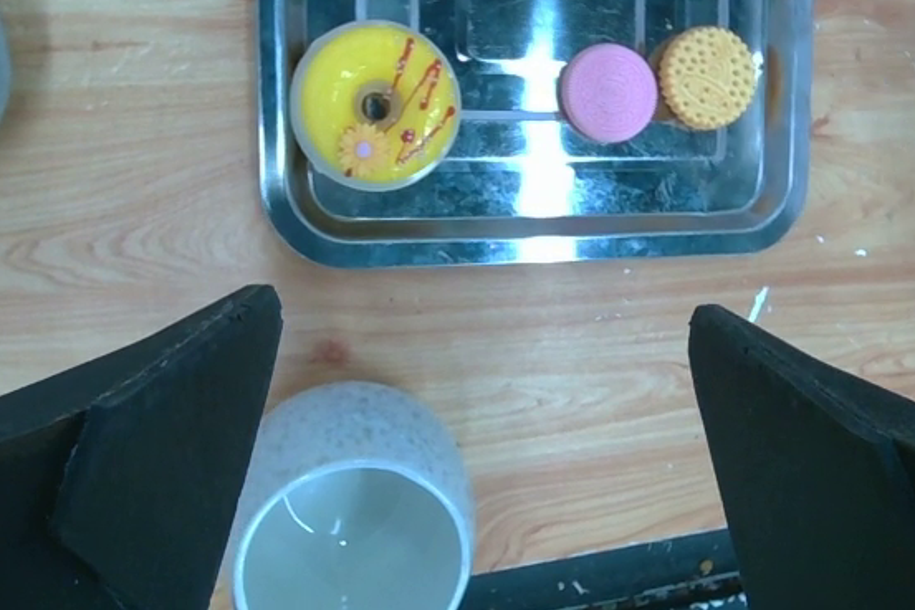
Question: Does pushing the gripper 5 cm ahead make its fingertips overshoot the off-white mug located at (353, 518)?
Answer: Yep.

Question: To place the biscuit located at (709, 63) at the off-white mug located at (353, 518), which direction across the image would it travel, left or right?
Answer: left

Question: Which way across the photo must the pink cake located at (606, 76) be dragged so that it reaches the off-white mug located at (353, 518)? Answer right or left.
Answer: left

